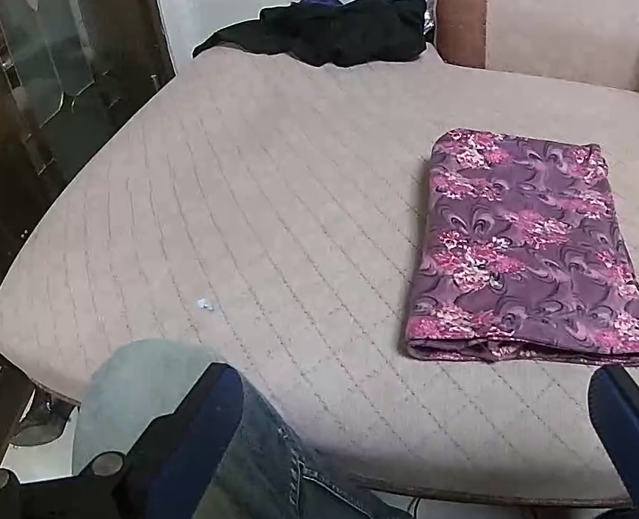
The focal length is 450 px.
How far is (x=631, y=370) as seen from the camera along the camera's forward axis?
0.320 m

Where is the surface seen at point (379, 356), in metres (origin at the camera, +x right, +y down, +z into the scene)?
(0.050, 0.084, 0.384)

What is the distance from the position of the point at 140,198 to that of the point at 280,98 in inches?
11.50

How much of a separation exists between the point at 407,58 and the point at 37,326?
75.2cm

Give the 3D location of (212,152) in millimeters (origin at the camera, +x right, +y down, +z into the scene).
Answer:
(-162, -153, 645)

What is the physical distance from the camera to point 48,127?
0.927 meters

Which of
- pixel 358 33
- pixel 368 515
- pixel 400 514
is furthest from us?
pixel 358 33

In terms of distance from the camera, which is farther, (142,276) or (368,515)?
(142,276)

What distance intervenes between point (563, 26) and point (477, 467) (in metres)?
0.783

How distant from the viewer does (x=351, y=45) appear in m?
0.762

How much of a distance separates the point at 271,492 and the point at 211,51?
0.936 metres

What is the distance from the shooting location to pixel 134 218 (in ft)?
1.853

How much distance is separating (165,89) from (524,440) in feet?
2.850

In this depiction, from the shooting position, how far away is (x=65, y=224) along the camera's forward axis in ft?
1.940

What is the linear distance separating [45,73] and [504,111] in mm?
1021

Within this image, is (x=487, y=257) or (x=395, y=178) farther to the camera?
(x=395, y=178)

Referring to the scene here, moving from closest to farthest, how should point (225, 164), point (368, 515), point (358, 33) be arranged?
point (368, 515), point (225, 164), point (358, 33)

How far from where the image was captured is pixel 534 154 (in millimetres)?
477

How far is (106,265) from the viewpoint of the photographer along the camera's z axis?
51.5 cm

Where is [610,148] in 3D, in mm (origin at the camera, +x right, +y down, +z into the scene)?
(423, -165, 553)

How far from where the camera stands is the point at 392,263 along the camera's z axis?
453mm

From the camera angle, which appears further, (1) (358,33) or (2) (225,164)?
(1) (358,33)

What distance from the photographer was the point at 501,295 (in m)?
0.354
